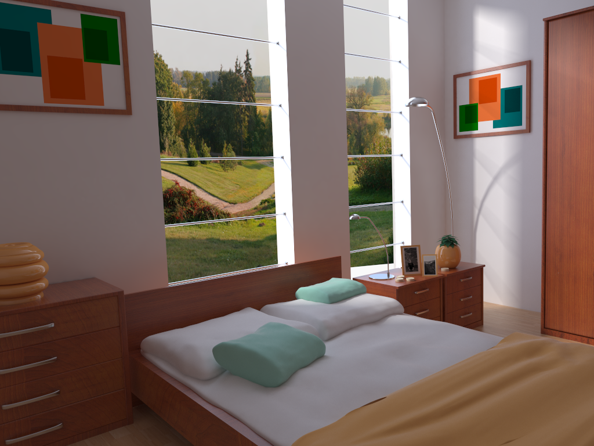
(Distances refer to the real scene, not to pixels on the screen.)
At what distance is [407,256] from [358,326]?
822 millimetres

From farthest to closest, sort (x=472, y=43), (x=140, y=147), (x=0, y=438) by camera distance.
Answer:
(x=472, y=43)
(x=140, y=147)
(x=0, y=438)

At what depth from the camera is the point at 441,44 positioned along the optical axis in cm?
424

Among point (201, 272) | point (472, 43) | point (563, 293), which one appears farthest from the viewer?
point (201, 272)

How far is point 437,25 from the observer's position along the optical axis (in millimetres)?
4192

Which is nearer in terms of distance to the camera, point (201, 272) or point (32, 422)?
point (32, 422)

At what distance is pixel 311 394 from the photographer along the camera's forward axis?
1.88 meters

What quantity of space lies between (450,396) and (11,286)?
1.75 metres

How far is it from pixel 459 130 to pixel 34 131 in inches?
124

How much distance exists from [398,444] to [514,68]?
10.6ft

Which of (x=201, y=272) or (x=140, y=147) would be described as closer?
(x=140, y=147)

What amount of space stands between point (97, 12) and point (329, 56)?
1.55 metres

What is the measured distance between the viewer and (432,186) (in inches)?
168

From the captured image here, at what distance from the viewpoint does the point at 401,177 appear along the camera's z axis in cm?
416

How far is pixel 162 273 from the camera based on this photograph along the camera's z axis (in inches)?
112

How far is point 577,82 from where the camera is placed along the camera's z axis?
10.0 ft

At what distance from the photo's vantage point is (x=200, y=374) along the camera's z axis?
2.04 meters

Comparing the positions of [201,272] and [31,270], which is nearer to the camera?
[31,270]

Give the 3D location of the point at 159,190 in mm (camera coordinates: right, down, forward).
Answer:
(-747, -175, 2801)

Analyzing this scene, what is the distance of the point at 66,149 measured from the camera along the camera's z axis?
2.50 meters

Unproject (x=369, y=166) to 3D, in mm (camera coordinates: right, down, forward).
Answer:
(848, -659, 5995)

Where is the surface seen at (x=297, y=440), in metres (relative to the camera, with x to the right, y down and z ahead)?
(0.00, 0.64, 1.52)

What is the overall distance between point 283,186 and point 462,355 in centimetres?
169
